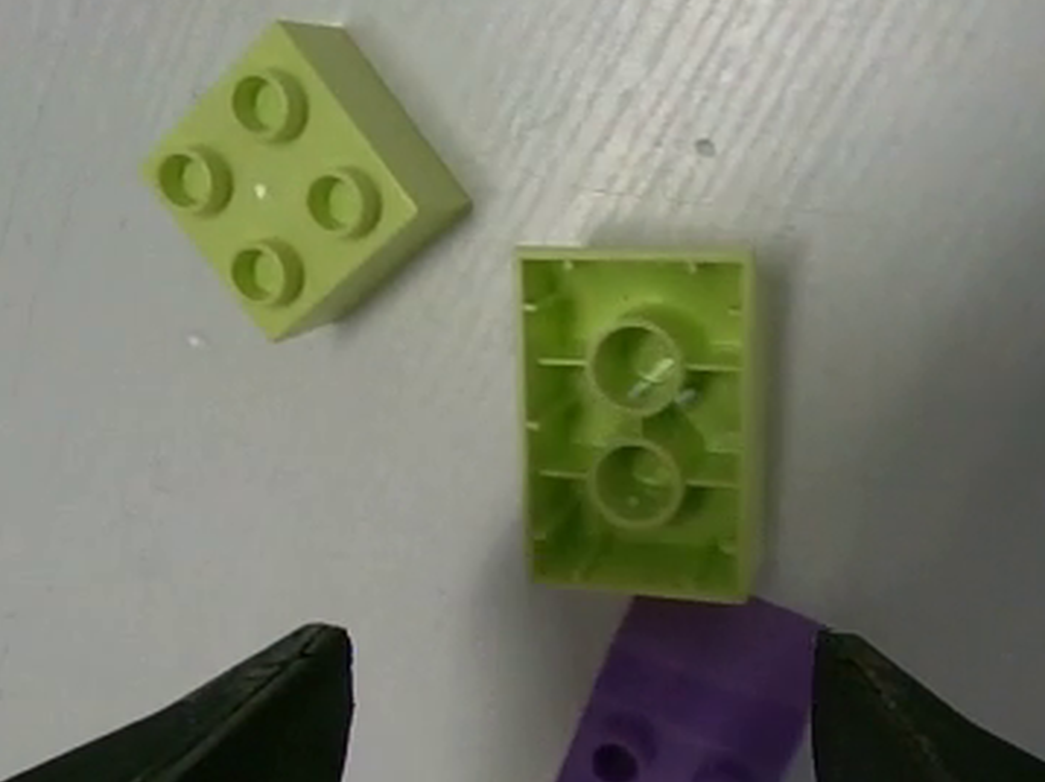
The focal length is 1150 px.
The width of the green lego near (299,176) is 0.04 m.
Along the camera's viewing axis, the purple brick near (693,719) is 0.17 m out.
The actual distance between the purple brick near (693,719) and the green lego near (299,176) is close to 0.10 m.
